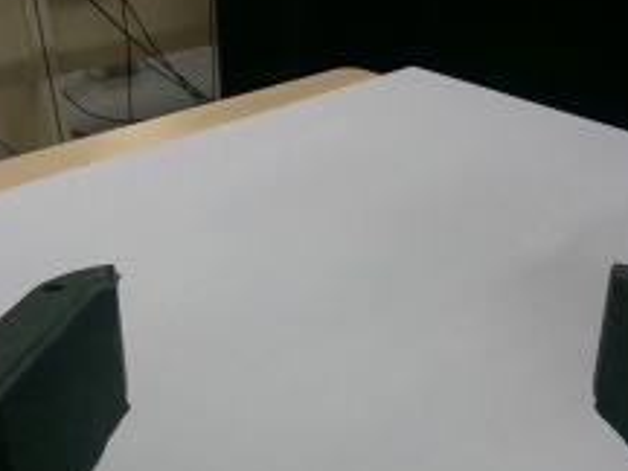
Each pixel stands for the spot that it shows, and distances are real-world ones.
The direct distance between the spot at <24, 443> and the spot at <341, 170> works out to 43.6 cm.
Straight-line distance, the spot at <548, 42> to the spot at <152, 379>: 99.2 cm.
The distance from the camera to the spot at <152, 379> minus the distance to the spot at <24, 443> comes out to 22.8 cm.
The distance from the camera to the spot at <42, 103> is 168.3 cm.
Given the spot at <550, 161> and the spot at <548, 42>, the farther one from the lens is the spot at <548, 42>.
